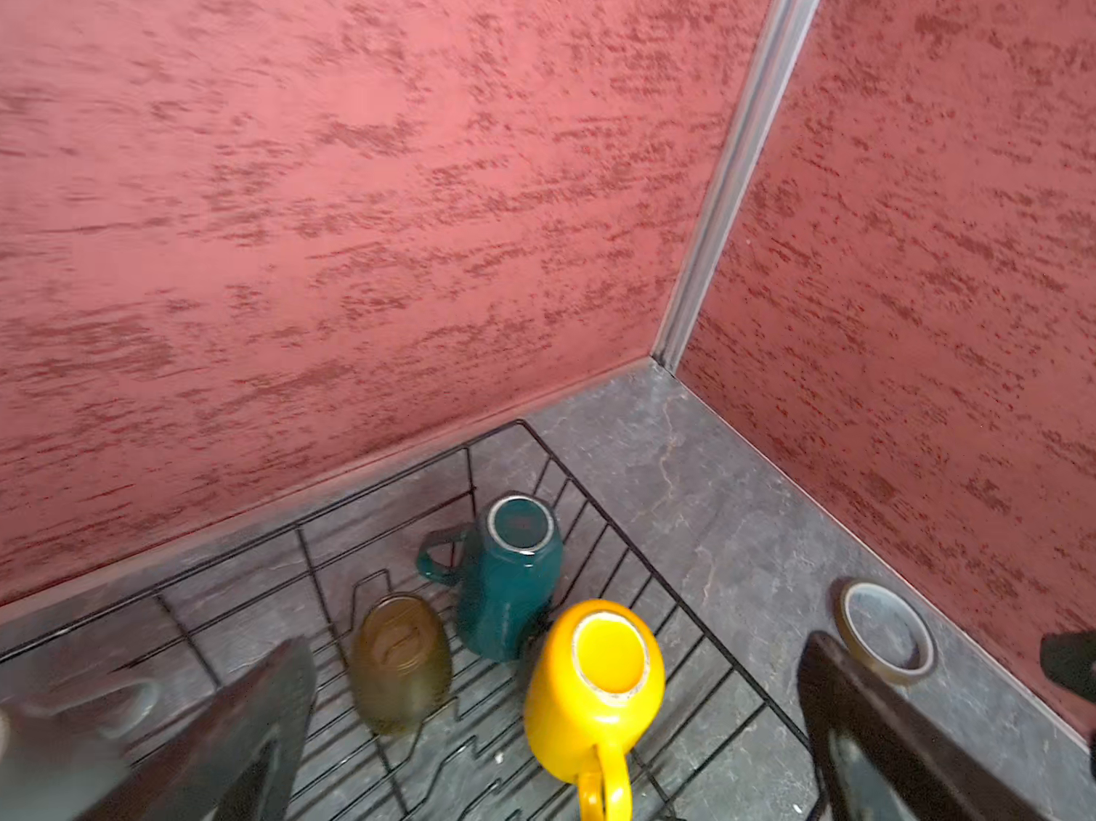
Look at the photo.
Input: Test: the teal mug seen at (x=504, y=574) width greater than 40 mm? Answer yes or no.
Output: yes
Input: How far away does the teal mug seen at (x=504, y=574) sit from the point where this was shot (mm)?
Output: About 333 mm from the camera.
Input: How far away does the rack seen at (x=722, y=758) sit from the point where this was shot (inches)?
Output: Depth: 15.5 in.
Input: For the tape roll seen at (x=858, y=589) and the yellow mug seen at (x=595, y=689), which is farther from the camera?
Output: The tape roll is farther.
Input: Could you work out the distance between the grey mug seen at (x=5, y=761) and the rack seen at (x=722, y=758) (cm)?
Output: About 44.2 cm.
